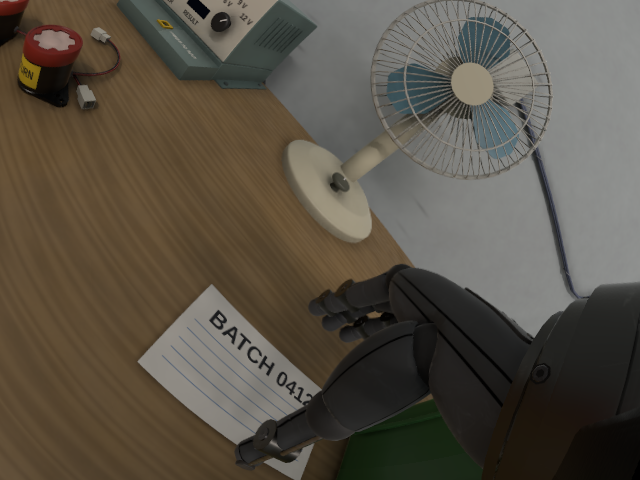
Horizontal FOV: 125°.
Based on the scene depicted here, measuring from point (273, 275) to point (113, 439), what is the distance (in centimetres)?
17.4

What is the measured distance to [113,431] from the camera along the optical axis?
0.310 feet

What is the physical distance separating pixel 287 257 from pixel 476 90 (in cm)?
26.3

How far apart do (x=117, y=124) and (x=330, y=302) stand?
0.22 m

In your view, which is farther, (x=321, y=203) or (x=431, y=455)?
(x=321, y=203)

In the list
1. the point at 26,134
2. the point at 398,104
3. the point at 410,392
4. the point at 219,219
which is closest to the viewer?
the point at 410,392

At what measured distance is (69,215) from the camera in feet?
0.42

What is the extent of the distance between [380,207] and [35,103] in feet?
1.90

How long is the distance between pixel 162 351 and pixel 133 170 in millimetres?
132

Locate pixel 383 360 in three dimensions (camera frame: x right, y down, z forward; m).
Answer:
(0.017, 0.033, 0.073)

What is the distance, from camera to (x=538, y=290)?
1.804ft

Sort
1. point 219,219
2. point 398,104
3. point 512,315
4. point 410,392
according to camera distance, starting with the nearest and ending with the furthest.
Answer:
point 410,392 → point 219,219 → point 398,104 → point 512,315

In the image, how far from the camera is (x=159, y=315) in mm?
150

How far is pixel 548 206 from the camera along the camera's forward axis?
18.56 inches

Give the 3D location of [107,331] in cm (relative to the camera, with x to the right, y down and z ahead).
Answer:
(-11.2, 4.8, 12.0)

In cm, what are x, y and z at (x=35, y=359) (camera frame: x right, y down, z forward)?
(-13.3, 5.6, 8.2)

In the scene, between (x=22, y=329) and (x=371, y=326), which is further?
(x=371, y=326)

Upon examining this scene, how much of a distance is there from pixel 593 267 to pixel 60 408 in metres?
0.86

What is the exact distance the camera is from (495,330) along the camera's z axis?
61mm

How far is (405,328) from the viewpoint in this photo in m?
0.08

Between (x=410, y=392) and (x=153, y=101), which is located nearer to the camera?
(x=410, y=392)

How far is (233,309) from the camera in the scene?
19.1 cm

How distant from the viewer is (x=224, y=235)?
0.732ft
